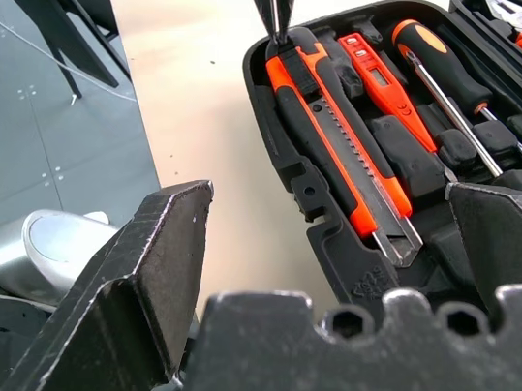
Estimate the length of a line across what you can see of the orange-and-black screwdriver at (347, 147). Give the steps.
Actual span ≈ 3.2 cm
Opposite edges: (317, 165), (371, 135)
Span in pixels = √((371 − 317)² + (165 − 135)²) = 62 px
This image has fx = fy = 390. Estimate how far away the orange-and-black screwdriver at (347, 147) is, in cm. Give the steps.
Depth = focal length × actual span ÷ span in pixels = 390 × 3.2 ÷ 62 = 20.1 cm
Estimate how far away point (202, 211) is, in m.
0.097
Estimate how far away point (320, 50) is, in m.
0.226
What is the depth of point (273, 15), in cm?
21.2
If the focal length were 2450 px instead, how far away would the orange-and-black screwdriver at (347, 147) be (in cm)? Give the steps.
Depth = focal length × actual span ÷ span in pixels = 2450 × 3.2 ÷ 62 = 126.5 cm
